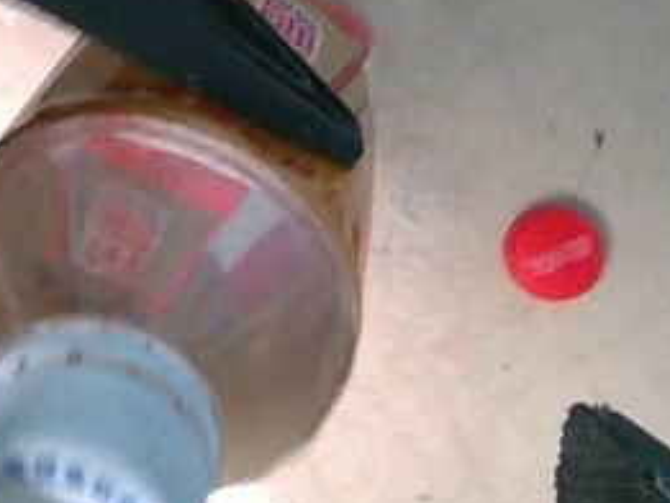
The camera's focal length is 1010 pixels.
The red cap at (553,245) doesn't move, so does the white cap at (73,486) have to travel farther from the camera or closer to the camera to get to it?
farther
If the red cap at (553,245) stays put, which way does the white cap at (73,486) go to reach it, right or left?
right
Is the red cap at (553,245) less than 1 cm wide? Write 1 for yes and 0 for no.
0
